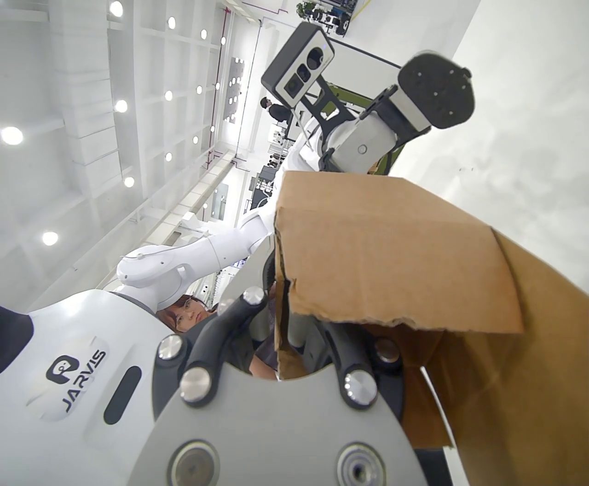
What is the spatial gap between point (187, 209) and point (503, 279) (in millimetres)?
6590

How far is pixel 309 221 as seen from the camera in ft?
0.24

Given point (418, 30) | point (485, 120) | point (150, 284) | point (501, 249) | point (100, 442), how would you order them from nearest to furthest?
point (501, 249)
point (100, 442)
point (485, 120)
point (150, 284)
point (418, 30)

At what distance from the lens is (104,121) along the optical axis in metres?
3.81

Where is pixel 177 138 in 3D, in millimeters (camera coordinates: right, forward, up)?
(-2848, 5744, 2433)

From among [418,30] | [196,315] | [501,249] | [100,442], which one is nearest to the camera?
[501,249]

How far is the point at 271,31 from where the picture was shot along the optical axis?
18.484 ft

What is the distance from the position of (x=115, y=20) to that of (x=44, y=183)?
2.98m

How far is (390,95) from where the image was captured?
0.16 meters

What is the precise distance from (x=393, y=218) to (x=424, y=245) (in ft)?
0.04

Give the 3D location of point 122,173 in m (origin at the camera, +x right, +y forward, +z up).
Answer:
(-3.395, 4.478, 1.184)

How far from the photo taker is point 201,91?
6.05 m

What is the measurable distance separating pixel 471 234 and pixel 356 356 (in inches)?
2.24

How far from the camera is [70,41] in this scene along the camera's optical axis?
2.86 metres

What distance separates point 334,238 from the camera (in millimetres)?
69

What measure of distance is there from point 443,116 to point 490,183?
0.643ft

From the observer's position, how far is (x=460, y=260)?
0.221ft

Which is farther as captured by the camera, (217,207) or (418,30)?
(217,207)

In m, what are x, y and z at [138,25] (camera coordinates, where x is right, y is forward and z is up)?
(-2.690, 3.721, 3.789)

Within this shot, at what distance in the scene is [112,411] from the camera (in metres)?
0.25

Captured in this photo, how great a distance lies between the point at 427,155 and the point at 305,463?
1.626ft

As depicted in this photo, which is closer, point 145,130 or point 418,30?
point 418,30

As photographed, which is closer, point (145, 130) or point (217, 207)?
point (145, 130)
